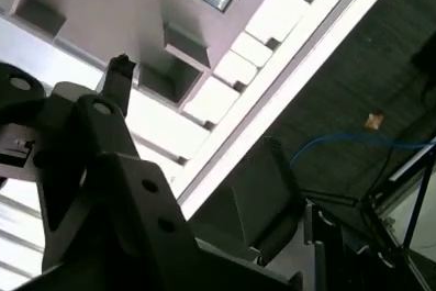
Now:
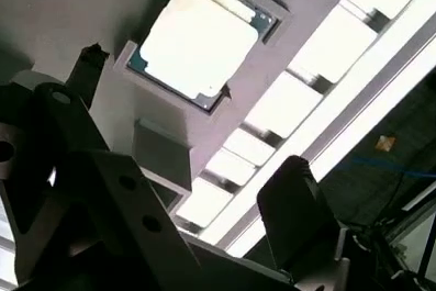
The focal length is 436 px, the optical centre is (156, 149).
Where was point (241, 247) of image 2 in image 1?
[245, 142]
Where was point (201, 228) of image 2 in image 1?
[213, 125]
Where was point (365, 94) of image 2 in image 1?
[342, 3]
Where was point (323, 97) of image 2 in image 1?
[309, 5]
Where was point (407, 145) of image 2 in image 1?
[395, 123]
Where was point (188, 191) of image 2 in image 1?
[207, 67]
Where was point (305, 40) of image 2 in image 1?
out of view
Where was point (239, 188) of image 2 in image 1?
[244, 87]
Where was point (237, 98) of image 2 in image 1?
[243, 3]
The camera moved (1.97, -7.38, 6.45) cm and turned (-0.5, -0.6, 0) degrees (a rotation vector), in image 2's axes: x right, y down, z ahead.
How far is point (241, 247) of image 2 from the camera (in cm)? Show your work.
Match in image 1: (245, 142)
Lens distortion: small
Corrected for the turn = (245, 142) rotated by (0.5, 0.6, 0) degrees = (250, 138)
Shift in y = 138 - 247 = -109 px
Pixels from centre = 138 - 149 = -11 px
Depth = (focal length * move down - pixels from centre * move ahead) / shift = (436 * (-7.38) - (-11) * 6.45) / (-109) = (-3217.68 - (-70.95)) / (-109) = -3146.73 / (-109) = 28.9 cm
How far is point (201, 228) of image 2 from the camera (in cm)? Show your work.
Match in image 1: (213, 125)
Lens distortion: small
Corrected for the turn = (213, 125) rotated by (0.5, 0.6, 0) degrees = (218, 121)
Shift in y = 121 - 228 = -107 px
Pixels from centre = 121 - 149 = -28 px
Depth = (focal length * move down - pixels from centre * move ahead) / shift = (436 * (-7.38) - (-28) * 6.45) / (-107) = (-3217.68 - (-180.6)) / (-107) = -3037.08 / (-107) = 28.4 cm
